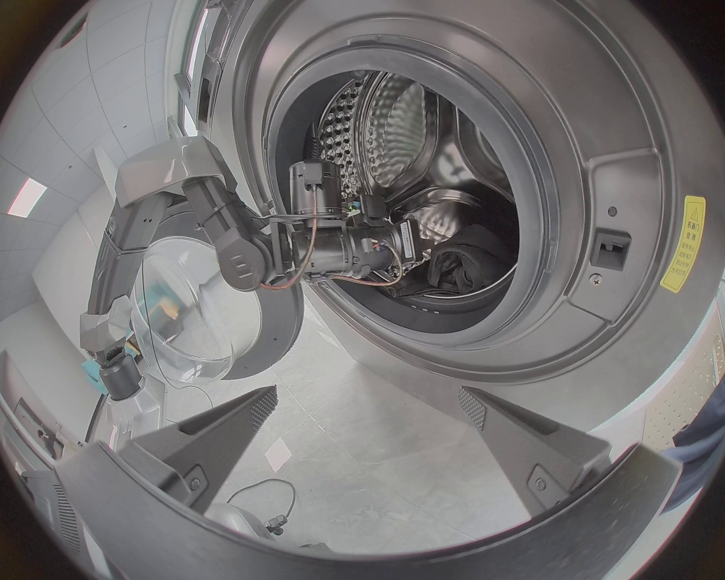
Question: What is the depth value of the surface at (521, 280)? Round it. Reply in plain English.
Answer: Looks like 11 centimetres.

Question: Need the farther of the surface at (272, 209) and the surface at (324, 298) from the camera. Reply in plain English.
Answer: The surface at (324, 298), it's more distant.

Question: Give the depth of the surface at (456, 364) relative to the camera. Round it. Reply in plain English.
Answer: 24 centimetres from the camera.

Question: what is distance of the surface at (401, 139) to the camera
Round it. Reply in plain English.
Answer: 34 centimetres or so.

